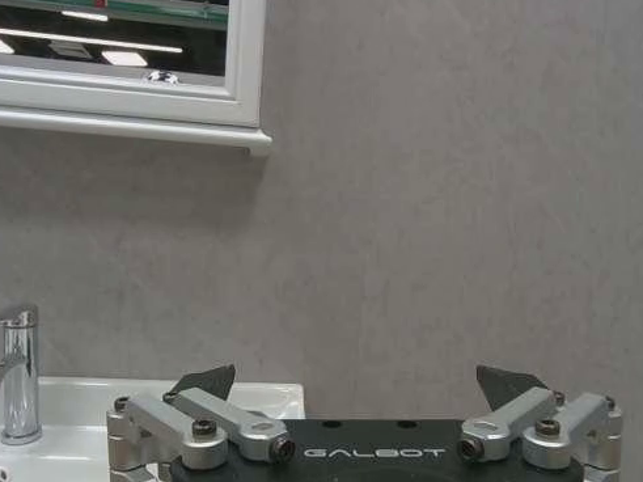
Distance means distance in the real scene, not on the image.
The distance from the spot at (22, 76) to the spot at (187, 242) is 31.4 cm.
The spot at (286, 406) lies at roughly 80.3 cm from the camera.
The camera sees the spot at (22, 76) at a depth of 67.2 cm.
Relative to the camera, the spot at (307, 256) sits at a depth of 84.0 cm.
Looking through the camera, the spot at (495, 29) is about 86.1 cm away.
From the viewpoint of this photo, the spot at (354, 258) is 84.9 cm away.
The spot at (187, 242) sits 81.6 cm from the camera.
